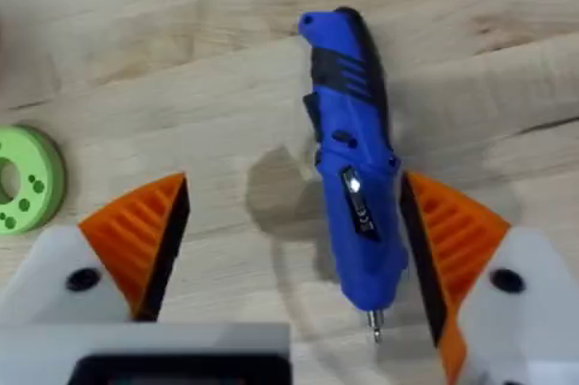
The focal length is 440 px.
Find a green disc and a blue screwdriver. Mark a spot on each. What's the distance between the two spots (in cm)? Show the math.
Green disc: at (9, 144), depth ≈ 34.8 cm
Blue screwdriver: at (346, 102), depth ≈ 28.5 cm
Gap in the image plane ≈ 25.9 cm
Depth gap = 34.8 − 28.5 = 6.3 cm
Distance = √(gap in the image plane² + depth gap²) = √(25.9² + 6.3²) = 26.7 cm
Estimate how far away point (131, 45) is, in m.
0.351
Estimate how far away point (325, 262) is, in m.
0.327
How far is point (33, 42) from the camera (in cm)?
36.6
